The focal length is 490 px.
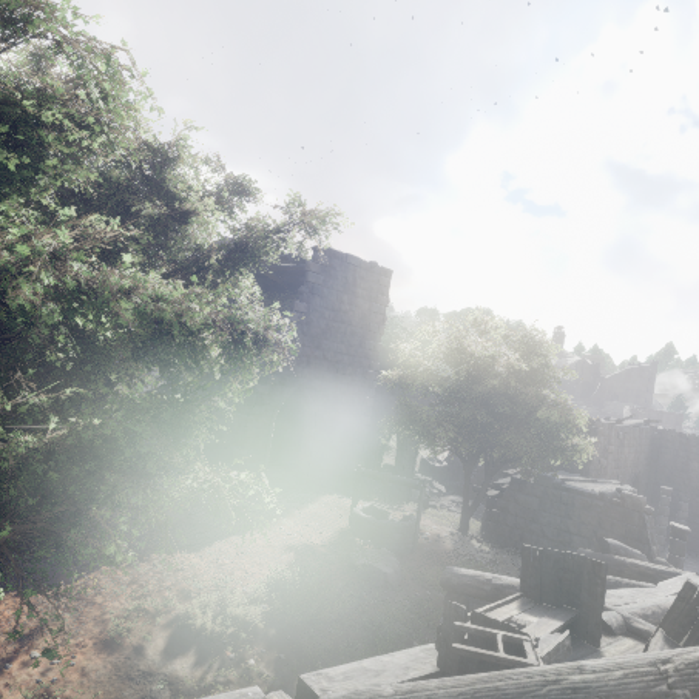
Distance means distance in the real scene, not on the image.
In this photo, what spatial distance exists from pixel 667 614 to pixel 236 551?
8.29 metres

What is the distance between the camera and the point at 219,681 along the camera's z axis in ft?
23.4

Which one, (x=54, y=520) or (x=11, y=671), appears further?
(x=11, y=671)

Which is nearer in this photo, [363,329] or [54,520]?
[54,520]

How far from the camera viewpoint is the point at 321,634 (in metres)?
8.74

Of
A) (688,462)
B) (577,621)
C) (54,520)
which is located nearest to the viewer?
(54,520)

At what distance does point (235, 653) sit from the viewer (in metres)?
7.68

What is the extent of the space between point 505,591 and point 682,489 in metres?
28.8

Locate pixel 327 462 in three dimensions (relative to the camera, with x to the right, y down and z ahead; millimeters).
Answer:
(-841, 4844, 20743)

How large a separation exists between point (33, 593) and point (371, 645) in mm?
7454

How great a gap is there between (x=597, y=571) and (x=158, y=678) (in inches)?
243

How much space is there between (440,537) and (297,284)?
47.4 feet

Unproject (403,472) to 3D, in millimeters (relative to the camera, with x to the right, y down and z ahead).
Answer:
(2903, 6545, 25331)

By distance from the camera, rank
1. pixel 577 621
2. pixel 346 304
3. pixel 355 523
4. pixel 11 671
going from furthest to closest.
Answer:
pixel 346 304, pixel 355 523, pixel 11 671, pixel 577 621

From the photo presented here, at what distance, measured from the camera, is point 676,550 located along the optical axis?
48.6ft

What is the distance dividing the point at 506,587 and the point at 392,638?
264cm

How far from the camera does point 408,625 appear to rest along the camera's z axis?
9708mm

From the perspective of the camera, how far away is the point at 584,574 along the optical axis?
547 centimetres

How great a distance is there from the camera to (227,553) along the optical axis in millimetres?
10457

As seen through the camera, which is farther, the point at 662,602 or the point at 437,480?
the point at 437,480

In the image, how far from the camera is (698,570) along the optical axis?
940 inches

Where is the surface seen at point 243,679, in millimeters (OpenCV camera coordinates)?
(-1580, 4993, 7266)

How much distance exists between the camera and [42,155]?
4544 millimetres
